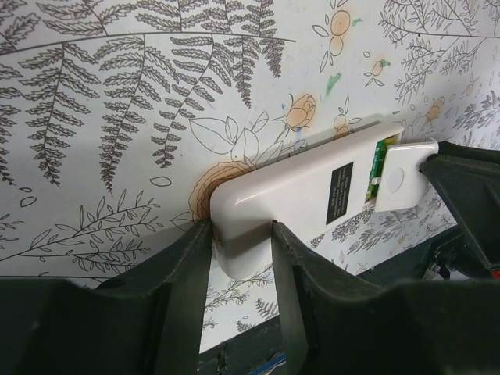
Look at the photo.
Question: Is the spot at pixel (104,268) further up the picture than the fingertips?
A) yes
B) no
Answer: B

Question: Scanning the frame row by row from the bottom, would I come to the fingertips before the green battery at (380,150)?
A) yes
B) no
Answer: A

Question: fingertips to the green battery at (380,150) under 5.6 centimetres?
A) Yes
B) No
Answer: B

